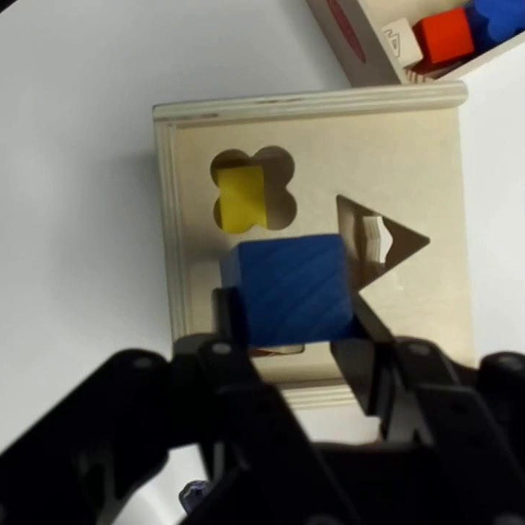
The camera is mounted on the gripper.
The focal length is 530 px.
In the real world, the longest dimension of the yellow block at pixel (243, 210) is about 3.1 centimetres.
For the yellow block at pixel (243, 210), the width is 2.1 centimetres.
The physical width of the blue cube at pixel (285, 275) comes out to 3.2 centimetres.
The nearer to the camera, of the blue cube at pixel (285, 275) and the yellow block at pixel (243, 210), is the blue cube.
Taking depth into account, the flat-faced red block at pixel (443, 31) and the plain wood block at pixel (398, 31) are 2.9 centimetres apart.
